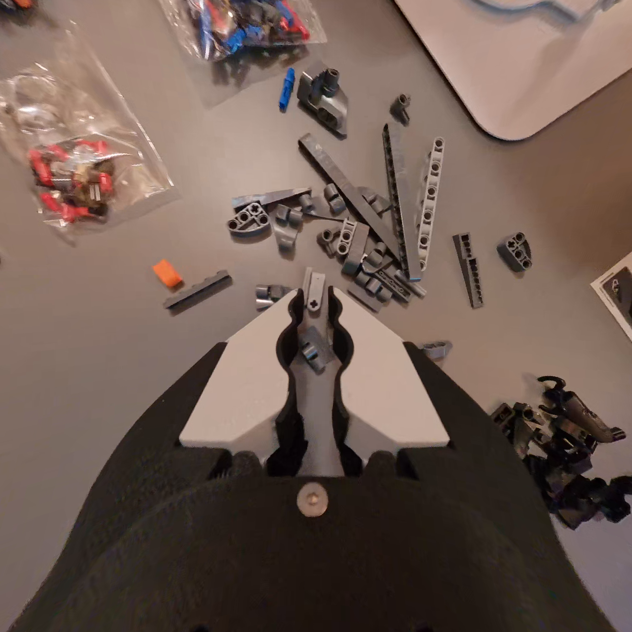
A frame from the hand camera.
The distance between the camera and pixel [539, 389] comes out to 17cm.
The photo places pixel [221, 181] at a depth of 16cm.
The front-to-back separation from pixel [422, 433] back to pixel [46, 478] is 8cm.
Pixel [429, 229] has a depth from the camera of 17cm.
